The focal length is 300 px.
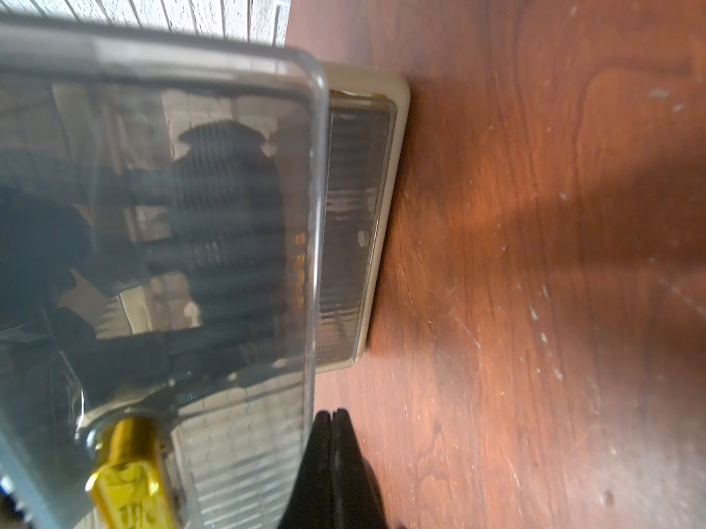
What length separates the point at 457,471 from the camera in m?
0.152

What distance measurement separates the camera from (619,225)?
0.259ft

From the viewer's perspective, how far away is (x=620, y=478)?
0.279 feet

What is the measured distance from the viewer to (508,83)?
10.4 cm

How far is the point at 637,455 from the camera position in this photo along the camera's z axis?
0.265 ft

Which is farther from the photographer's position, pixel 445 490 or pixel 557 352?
pixel 445 490

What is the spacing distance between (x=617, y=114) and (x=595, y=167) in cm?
1.2

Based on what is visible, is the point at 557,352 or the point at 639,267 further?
the point at 557,352

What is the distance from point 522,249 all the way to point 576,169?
0.091 ft

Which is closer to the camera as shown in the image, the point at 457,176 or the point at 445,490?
the point at 457,176

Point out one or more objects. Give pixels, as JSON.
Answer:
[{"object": "yellow cap", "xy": [128, 463]}]

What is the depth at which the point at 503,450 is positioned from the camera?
0.123m

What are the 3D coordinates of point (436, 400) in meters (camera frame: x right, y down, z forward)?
(0.044, 0.068, 0.162)

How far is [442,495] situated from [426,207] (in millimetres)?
145

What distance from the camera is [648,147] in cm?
7.2

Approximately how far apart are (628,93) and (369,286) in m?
0.147

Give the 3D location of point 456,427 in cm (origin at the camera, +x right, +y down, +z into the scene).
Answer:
(5.0, 7.4, 14.8)

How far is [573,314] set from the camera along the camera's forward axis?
0.092m
